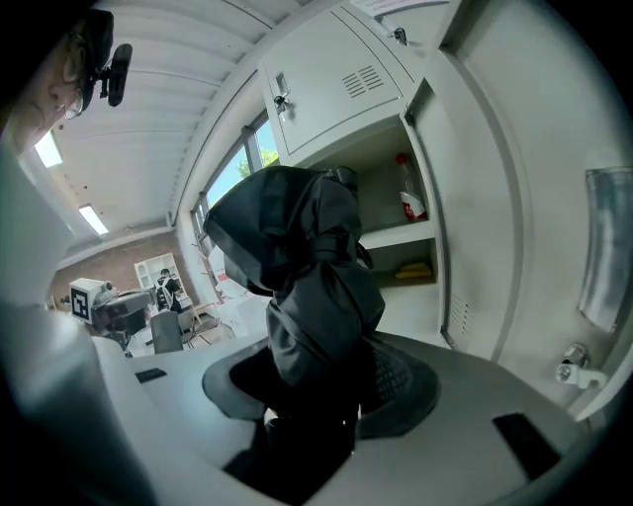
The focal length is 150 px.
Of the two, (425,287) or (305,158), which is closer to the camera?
(305,158)

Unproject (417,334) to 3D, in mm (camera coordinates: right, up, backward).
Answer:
(244, -195, -298)

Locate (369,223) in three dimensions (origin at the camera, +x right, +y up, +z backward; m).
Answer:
(0.228, 0.137, -0.630)

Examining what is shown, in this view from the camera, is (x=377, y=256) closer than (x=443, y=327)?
No

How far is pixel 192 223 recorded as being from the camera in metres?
2.98

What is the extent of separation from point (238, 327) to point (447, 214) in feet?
5.18

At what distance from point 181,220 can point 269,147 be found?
3.08m

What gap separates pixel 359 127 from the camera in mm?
226

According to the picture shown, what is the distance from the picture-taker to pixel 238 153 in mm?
1634

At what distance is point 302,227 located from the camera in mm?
92

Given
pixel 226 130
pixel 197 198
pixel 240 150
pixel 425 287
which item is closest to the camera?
pixel 425 287

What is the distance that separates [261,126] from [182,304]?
13.247ft

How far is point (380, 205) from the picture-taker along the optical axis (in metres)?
0.58

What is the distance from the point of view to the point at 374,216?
1.990 feet

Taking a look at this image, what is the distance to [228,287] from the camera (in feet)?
4.09

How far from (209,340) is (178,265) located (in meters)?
2.63

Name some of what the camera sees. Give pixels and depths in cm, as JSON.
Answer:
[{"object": "red-capped bottle", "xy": [407, 198], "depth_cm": 44.8}, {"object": "shelf", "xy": [396, 237], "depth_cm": 31.4}]

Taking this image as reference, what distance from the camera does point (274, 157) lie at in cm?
136.2
